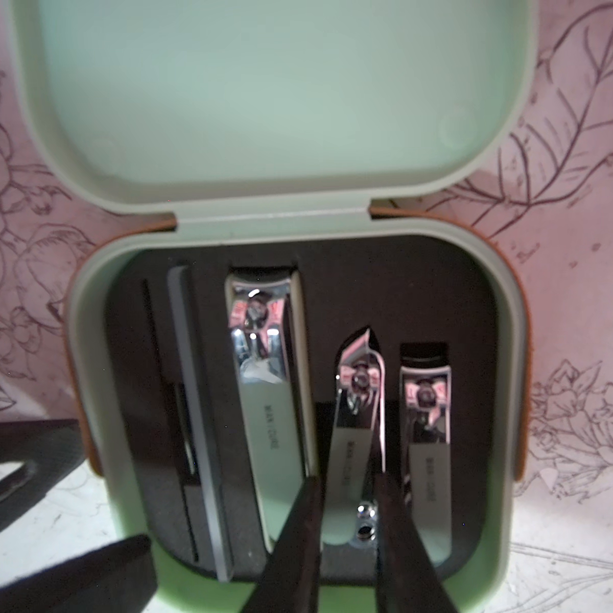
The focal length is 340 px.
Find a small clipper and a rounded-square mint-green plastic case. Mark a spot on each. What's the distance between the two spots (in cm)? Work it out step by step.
Small clipper: pixel (425, 371), depth ≈ 8.7 cm
Rounded-square mint-green plastic case: pixel (248, 116), depth ≈ 8.0 cm
Gap across the image ≈ 7.1 cm
Depth gap = 8.7 − 8.0 = 0.7 cm
Straight-line distance = √(gap across the image² + depth gap²) = √(7.1² + 0.7²) = 7.1 cm
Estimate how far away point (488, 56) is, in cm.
7.7
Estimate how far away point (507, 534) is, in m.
0.09
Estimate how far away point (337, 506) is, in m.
0.10
